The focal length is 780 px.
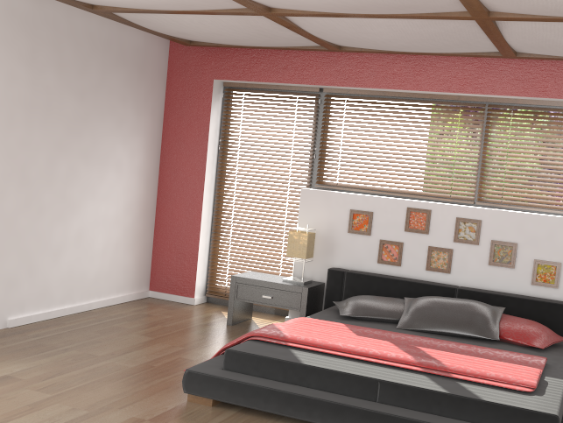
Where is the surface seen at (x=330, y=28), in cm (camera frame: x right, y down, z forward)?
(34, -125, 535)

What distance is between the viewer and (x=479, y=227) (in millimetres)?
6133

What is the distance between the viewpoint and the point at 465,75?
247 inches

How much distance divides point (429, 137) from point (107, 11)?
110 inches

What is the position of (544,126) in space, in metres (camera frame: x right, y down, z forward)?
(2.10, -0.68, 6.21)

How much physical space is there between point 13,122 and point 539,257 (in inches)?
159

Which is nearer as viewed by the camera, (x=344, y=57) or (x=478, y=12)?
(x=478, y=12)

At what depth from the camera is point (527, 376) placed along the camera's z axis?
169 inches

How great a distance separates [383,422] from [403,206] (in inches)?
107

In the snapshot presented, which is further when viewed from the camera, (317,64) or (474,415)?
(317,64)

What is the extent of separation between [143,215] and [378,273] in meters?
2.28

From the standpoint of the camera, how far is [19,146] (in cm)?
565

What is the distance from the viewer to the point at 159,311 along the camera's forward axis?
684cm

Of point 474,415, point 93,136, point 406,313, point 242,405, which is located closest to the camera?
point 474,415

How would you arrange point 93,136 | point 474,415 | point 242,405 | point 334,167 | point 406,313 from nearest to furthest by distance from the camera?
1. point 474,415
2. point 242,405
3. point 406,313
4. point 93,136
5. point 334,167

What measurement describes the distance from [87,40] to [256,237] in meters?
2.29

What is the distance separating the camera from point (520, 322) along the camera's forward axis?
17.9 feet

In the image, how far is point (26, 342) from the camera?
5365 millimetres

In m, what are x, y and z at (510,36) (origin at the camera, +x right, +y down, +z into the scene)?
(1.49, -1.14, 5.05)

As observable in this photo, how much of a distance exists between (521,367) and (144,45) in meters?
4.32

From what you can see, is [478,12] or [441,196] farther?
[441,196]

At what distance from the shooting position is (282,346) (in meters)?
4.65

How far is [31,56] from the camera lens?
5660 millimetres
